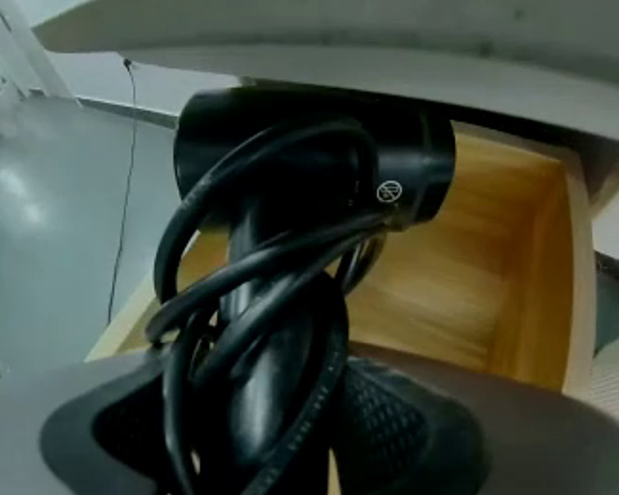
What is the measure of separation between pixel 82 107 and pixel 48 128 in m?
0.37

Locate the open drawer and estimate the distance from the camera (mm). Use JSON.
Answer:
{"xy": [494, 254], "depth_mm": 239}

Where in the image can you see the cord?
[200, 330]

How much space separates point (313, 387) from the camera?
0.288 feet

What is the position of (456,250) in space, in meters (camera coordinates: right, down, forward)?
(0.128, 0.005, 0.246)

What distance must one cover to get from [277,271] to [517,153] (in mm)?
182

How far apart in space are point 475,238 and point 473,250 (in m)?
0.01

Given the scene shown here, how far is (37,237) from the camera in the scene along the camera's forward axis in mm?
1101

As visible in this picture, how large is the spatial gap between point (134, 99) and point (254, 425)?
1.74m

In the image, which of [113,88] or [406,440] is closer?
[406,440]

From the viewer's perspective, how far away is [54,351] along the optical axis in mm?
833

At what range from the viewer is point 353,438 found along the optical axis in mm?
90

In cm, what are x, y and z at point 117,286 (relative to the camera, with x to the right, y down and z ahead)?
(-71.1, 17.0, 94.3)

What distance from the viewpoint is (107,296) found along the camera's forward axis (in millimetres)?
931

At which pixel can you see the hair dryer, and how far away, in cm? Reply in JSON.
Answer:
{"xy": [317, 149], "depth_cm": 10.1}

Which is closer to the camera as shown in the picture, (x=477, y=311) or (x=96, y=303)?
(x=477, y=311)

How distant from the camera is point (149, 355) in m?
0.08

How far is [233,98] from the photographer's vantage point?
10.5cm

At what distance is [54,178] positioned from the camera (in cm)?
130.7
